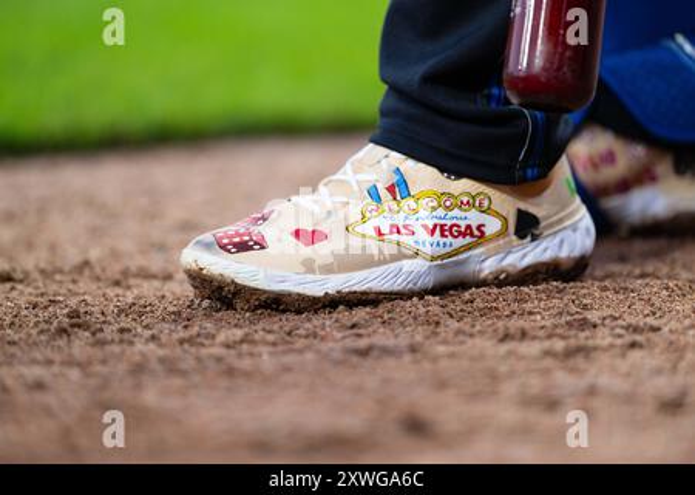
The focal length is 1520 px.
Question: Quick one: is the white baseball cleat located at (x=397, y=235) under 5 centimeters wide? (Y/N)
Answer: N.

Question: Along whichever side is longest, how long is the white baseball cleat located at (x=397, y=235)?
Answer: 30.5 centimeters.

